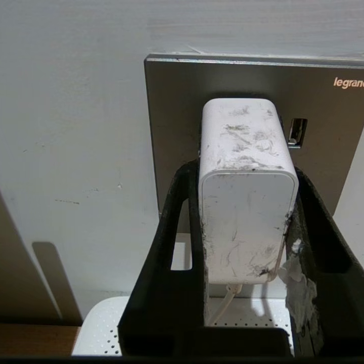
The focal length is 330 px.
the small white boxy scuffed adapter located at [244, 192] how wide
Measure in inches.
1.2 inches
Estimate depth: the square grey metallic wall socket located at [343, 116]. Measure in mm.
132 millimeters
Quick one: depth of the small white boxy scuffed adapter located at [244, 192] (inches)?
4.1 inches
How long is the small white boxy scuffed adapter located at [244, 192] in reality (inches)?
2.8 inches
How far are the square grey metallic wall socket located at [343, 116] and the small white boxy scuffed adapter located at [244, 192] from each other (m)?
0.060 meters
